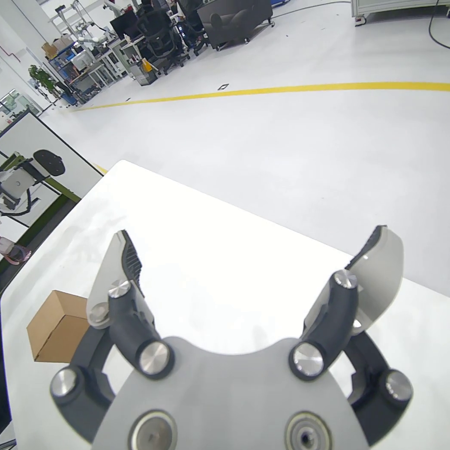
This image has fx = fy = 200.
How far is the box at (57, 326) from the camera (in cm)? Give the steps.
Physical span ≈ 11.0 cm
Edge pixels: (39, 361), (74, 295)
Span in pixels = √((74 - 39)² + (361 - 295)²) = 75 px
Depth = focal length · physical span / span in pixels = 200 · 11.0 / 75 = 29.3 cm
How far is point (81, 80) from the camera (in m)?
4.242
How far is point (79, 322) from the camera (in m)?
0.307
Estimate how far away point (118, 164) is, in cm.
71.7
